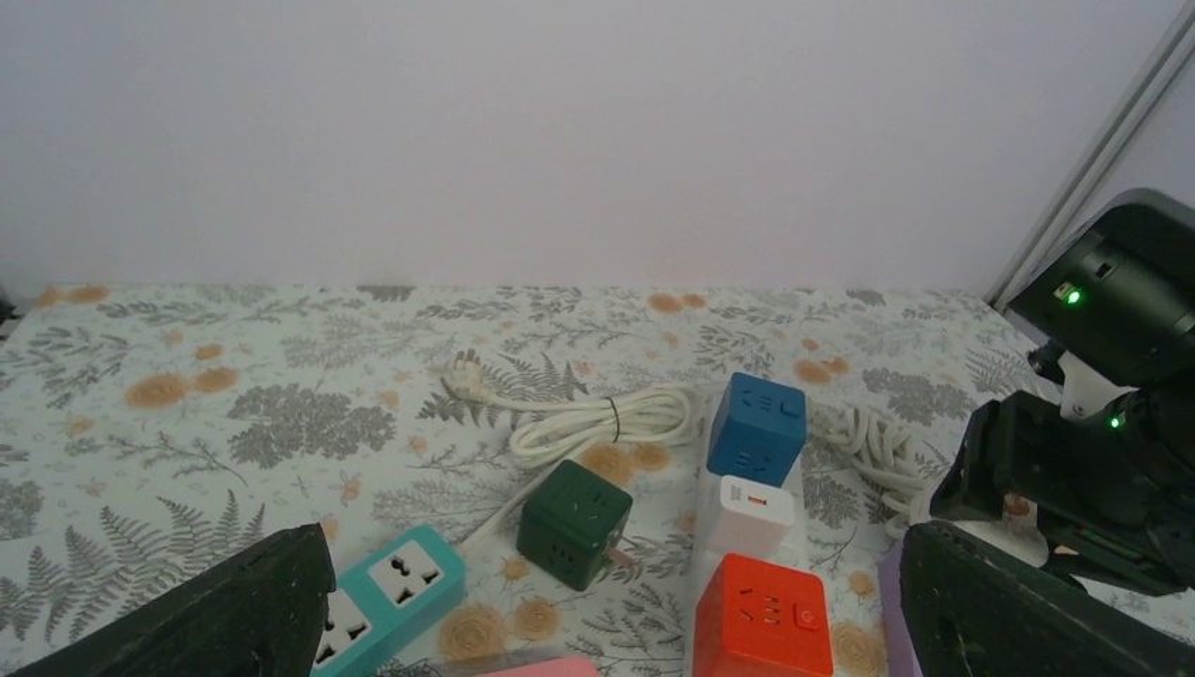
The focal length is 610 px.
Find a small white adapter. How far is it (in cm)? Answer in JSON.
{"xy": [753, 515], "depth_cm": 39.1}
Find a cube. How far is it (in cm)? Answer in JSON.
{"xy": [574, 508], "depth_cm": 39.8}
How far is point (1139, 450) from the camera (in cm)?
27.8
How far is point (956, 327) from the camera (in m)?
0.80
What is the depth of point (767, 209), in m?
0.71
